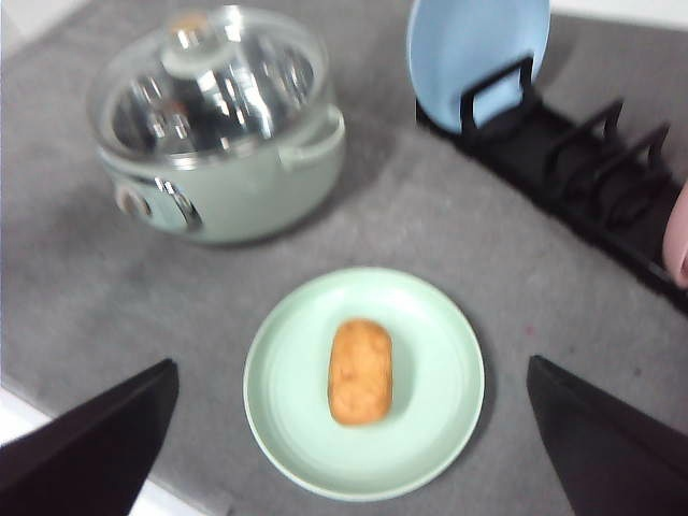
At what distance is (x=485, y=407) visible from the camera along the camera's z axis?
40.4 cm

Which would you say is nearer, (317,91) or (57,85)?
(317,91)

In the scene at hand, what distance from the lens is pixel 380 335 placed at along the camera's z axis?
0.398 metres

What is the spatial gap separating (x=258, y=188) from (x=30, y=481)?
0.392 meters

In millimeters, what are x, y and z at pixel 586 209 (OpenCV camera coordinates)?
(228, -46, 477)

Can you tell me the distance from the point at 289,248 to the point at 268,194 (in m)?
0.081

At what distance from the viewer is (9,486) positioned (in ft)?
0.226

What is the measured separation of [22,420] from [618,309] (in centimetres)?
55.0

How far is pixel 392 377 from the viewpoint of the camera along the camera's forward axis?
42.0cm

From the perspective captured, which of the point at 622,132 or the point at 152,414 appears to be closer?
the point at 152,414

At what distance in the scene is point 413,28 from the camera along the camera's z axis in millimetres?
481

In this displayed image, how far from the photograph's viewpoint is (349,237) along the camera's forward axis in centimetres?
52.2

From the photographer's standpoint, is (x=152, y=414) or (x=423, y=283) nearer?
(x=152, y=414)

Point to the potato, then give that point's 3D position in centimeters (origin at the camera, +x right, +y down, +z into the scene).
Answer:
[360, 371], at (0.6, 8.9, 37.7)

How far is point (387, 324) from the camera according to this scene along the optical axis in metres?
0.450

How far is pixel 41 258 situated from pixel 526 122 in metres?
0.578

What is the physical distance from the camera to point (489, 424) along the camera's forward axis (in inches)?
15.61

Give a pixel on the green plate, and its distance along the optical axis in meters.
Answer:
(313, 431), 0.401 meters

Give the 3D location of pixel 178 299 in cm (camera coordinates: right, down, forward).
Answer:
(-17.8, 4.4, 49.9)
